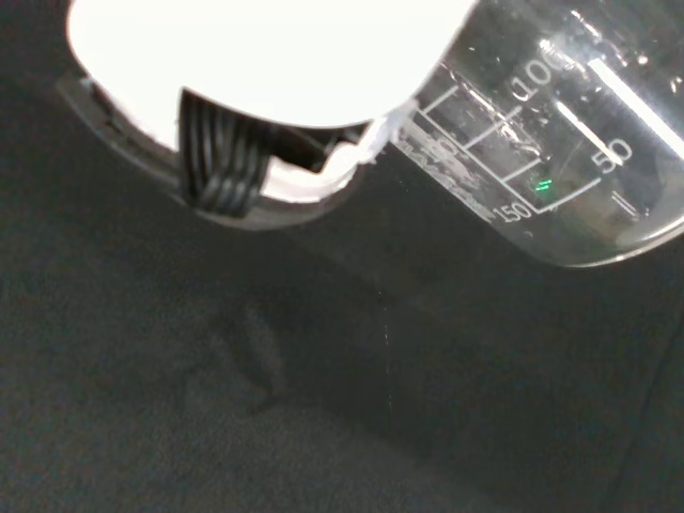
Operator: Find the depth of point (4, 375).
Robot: 239mm
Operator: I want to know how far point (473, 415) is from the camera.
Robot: 314mm
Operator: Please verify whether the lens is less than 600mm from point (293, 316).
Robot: Yes
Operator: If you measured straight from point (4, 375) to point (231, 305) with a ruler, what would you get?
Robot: 85mm
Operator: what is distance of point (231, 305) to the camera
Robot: 267mm
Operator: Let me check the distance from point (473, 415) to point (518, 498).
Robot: 52mm
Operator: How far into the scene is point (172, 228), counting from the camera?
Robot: 257mm
